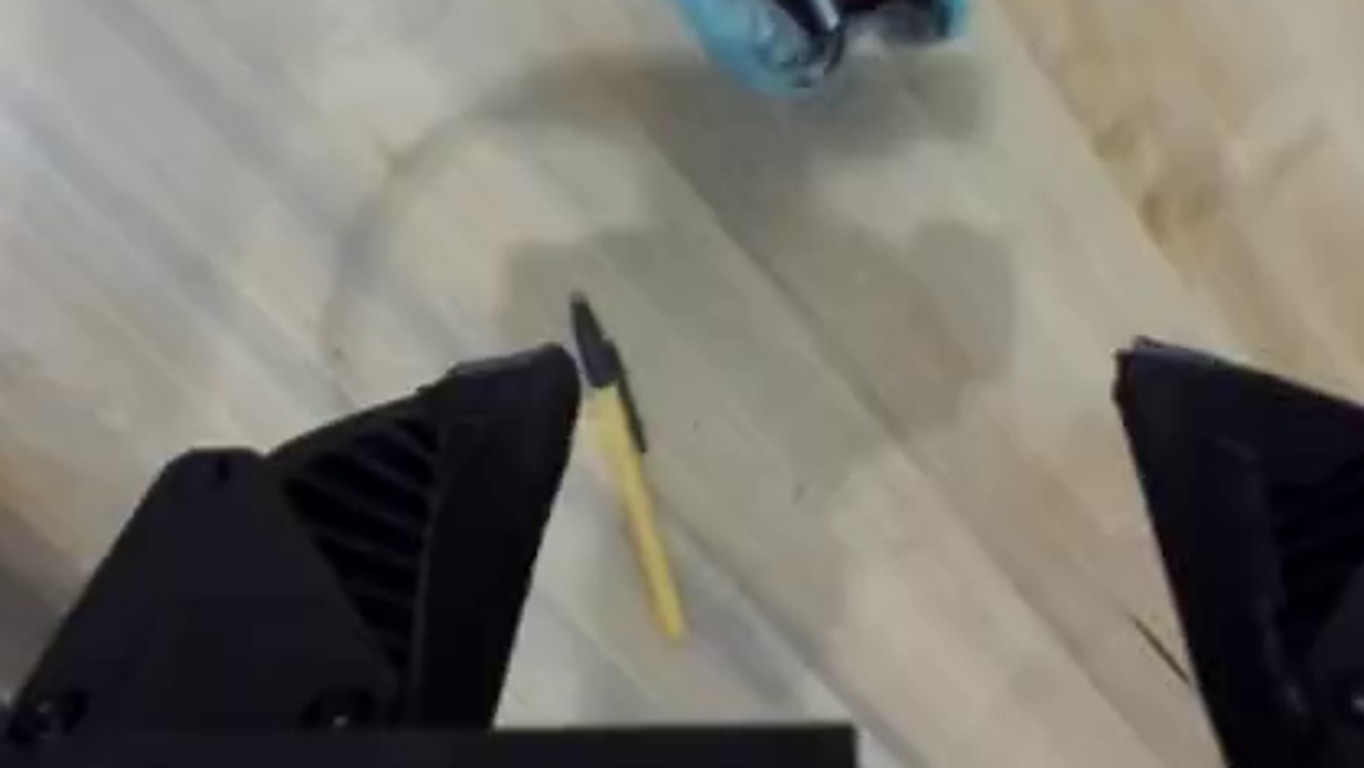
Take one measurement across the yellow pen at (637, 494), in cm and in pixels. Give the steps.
Actual span ≈ 14.6 cm
Opposite edges: (575, 294), (682, 635)
Span in pixels = √((682 − 575)² + (635 − 294)²) = 357 px
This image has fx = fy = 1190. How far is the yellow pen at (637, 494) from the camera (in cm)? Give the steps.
Depth = focal length × actual span ÷ span in pixels = 1190 × 14.6 ÷ 357 = 48.7 cm
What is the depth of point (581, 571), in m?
0.469
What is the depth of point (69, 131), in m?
0.399
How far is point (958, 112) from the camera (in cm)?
46.3
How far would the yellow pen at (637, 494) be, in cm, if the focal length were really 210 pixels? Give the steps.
Depth = focal length × actual span ÷ span in pixels = 210 × 14.6 ÷ 357 = 8.6 cm
